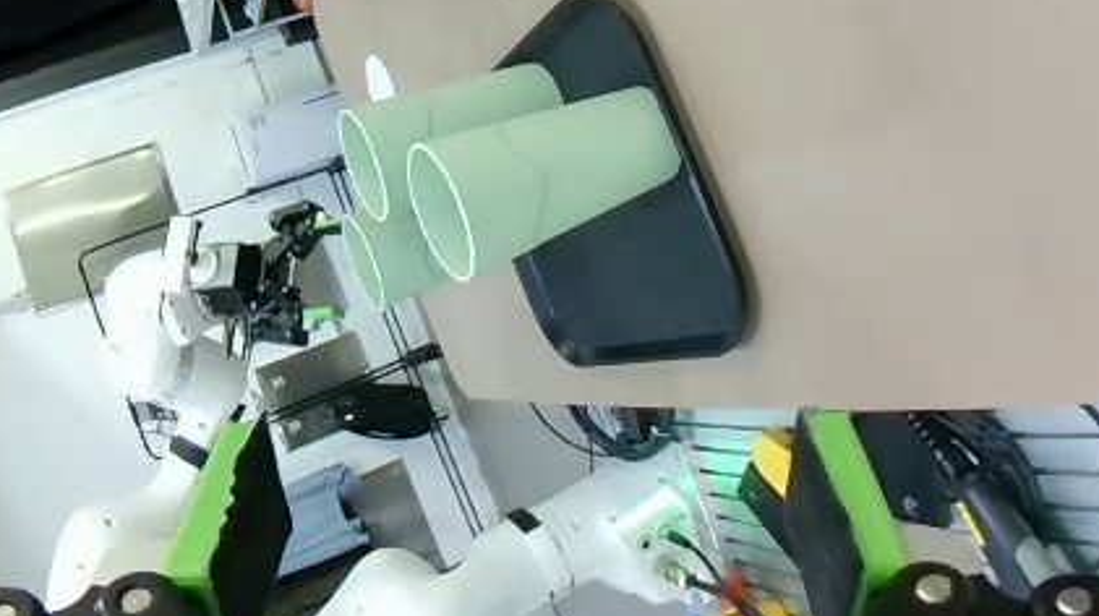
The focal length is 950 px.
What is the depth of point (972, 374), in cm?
43.1
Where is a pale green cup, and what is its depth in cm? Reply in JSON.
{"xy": [502, 189], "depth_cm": 53.4}
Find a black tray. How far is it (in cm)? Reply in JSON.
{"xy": [643, 283], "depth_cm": 69.8}
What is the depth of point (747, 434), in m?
0.929
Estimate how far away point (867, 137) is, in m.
0.452
